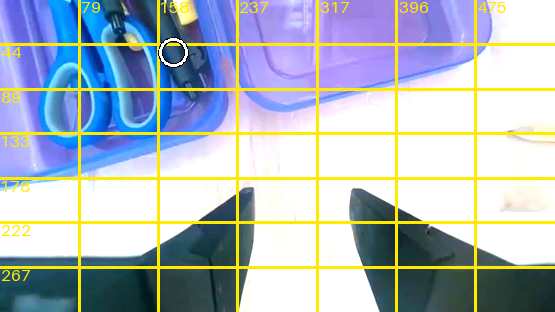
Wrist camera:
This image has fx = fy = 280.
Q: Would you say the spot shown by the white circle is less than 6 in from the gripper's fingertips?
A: yes
